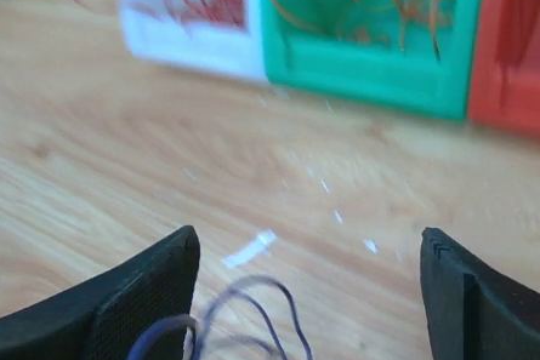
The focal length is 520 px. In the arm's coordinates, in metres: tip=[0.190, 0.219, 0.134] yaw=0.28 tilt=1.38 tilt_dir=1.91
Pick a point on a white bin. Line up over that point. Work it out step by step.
White bin: at (205, 46)
Where the gripper would land: (402, 330)
Offset right in the picture ~ -0.104 m
Offset up in the picture ~ 0.173 m
Picture right, in the arm's axes = (cos(yaw), sin(yaw)) = (cos(0.28), sin(0.28)) = (0.961, 0.276)
Picture up, in the arm's axes = (-sin(yaw), cos(yaw)) = (-0.276, 0.961)
Move = offset right * picture right + offset up * picture up = -0.104 * (0.961, 0.276) + 0.173 * (-0.276, 0.961) = (-0.148, 0.138) m
New position = tip + move = (0.190, 0.219) + (-0.148, 0.138) = (0.042, 0.357) m
Distance to move = sqrt((-0.148)**2 + 0.138**2) = 0.202 m
Lined up already (within 0.02 m)? 0.202 >= 0.02, so no
